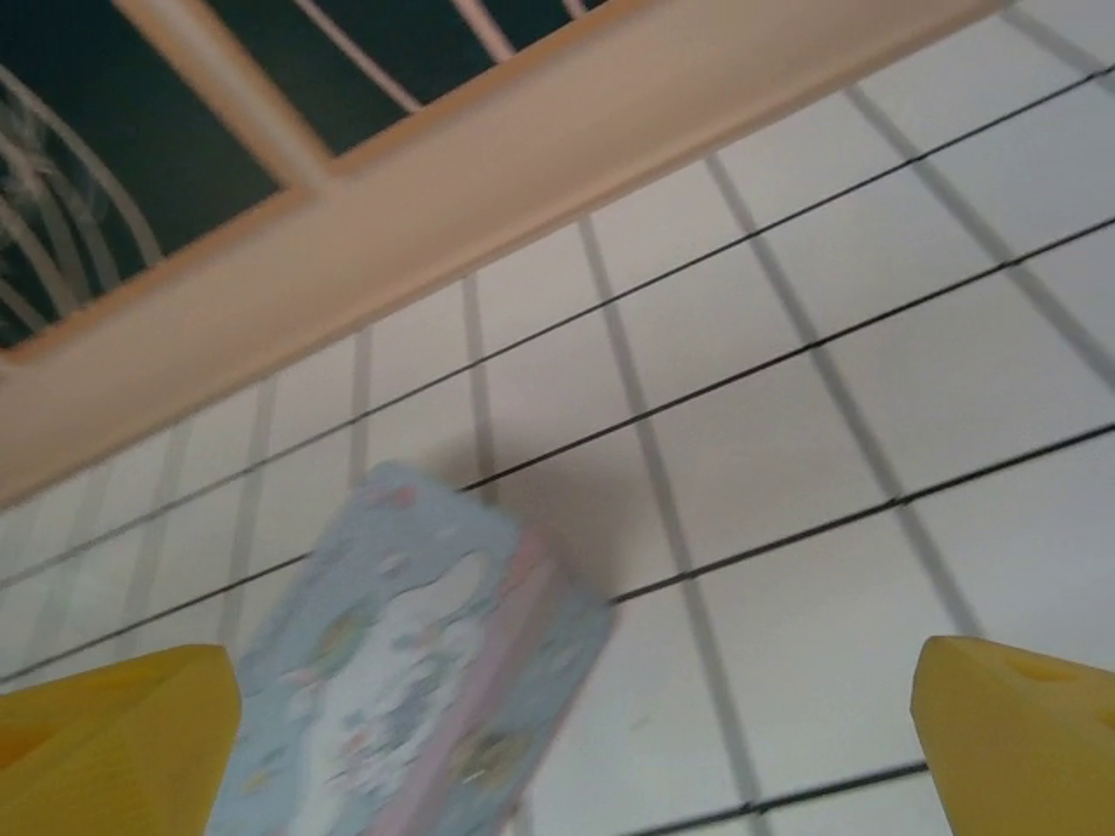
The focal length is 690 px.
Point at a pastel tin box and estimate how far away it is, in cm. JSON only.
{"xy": [415, 669], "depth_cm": 27.3}
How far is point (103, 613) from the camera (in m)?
0.514
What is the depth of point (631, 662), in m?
0.315
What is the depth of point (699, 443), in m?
0.363
